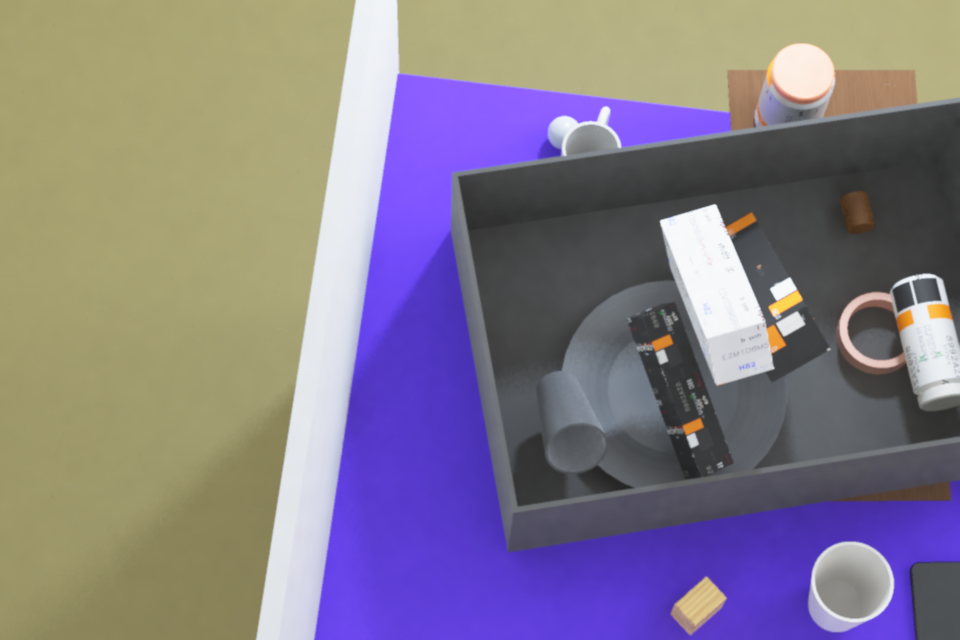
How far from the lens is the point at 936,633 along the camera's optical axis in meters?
2.59

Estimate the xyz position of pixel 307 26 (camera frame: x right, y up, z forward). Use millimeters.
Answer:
(-281, 478, 3767)

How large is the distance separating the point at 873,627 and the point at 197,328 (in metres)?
1.36

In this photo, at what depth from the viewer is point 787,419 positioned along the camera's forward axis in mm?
2677

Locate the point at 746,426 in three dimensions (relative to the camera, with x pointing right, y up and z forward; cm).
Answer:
(30.7, -12.3, 266.3)

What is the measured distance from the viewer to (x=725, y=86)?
12.285 ft

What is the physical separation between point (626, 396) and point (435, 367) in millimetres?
224

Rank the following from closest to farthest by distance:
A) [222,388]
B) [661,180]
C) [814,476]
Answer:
[814,476] → [661,180] → [222,388]

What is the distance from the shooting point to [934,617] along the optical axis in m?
2.60

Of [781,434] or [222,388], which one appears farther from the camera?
[222,388]

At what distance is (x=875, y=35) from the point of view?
12.407ft

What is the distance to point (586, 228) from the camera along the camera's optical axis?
9.036 ft

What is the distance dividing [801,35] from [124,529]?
4.429ft

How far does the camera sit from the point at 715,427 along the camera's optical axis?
260.4cm

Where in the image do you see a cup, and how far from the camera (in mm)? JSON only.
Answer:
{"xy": [569, 425], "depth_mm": 2534}

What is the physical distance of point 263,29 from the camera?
3.76m

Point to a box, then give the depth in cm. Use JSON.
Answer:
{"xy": [680, 390], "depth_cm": 258.9}

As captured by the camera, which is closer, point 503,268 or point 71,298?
point 503,268

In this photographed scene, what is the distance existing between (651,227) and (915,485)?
434mm
